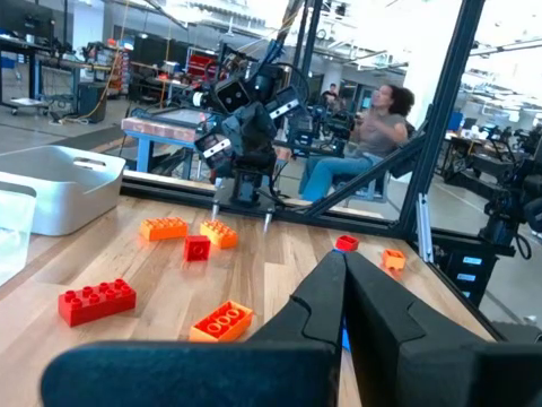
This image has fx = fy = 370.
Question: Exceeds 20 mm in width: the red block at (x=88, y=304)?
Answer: Yes

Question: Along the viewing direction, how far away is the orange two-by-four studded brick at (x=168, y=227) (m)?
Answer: 0.577 m

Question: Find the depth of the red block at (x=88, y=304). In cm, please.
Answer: 36.1 cm

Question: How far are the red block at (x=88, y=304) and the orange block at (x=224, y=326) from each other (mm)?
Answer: 135 mm

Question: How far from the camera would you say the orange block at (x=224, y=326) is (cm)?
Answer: 37.3 cm

